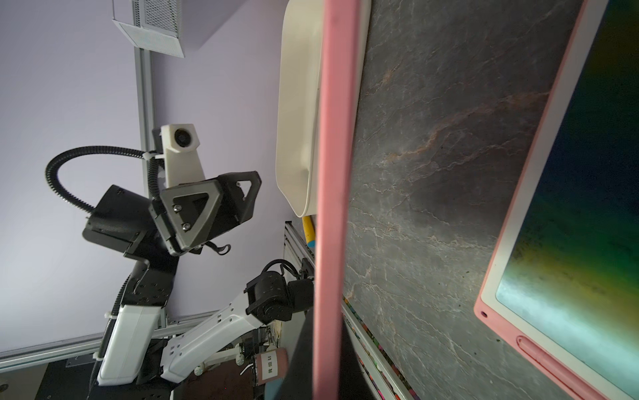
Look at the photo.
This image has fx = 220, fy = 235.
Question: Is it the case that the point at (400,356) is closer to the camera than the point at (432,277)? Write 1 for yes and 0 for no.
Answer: 0

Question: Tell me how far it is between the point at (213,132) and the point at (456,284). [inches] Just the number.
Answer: 25.9

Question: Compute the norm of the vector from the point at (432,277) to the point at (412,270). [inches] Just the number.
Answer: 1.0

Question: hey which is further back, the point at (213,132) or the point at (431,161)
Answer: point at (213,132)

